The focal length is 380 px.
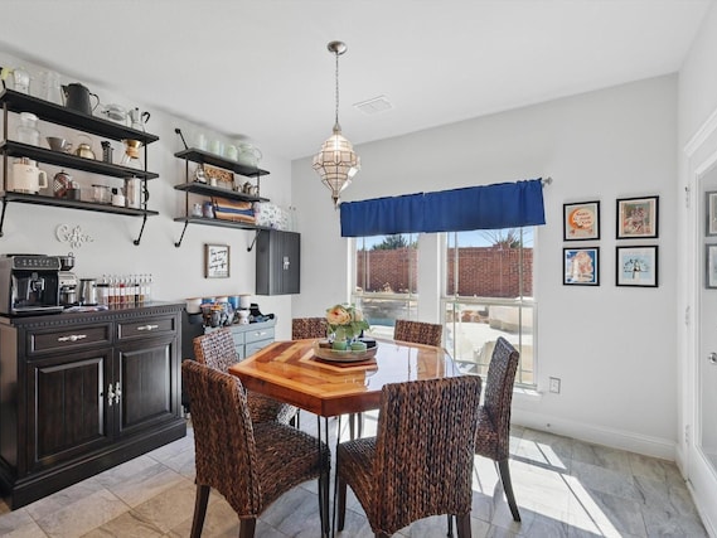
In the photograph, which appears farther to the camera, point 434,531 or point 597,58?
point 597,58

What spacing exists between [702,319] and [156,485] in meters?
3.52

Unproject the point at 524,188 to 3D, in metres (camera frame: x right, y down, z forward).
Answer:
(1.43, -0.70, 3.31)

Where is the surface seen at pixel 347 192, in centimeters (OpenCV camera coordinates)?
(-14, -90, 439)

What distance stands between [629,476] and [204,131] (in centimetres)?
455

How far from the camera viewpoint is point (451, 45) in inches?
96.2

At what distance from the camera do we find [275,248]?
172 inches

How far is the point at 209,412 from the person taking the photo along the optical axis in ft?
5.16

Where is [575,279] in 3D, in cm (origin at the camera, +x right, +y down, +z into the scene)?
(178, 8, 319)

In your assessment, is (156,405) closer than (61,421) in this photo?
No

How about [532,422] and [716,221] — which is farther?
[532,422]

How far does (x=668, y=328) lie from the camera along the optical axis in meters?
2.89

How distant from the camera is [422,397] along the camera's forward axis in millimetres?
1412

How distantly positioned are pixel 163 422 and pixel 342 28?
122 inches

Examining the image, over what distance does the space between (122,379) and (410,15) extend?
3.04 metres

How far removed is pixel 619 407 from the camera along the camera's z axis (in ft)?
9.93

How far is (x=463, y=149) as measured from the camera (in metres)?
3.69

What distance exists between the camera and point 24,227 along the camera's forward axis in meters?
2.52

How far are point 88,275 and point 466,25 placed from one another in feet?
10.4

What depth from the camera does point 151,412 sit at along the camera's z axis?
2826 mm

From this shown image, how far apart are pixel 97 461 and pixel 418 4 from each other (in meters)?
3.48

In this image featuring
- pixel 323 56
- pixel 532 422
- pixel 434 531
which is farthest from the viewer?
pixel 532 422

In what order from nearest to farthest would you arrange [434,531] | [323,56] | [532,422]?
[434,531] → [323,56] → [532,422]
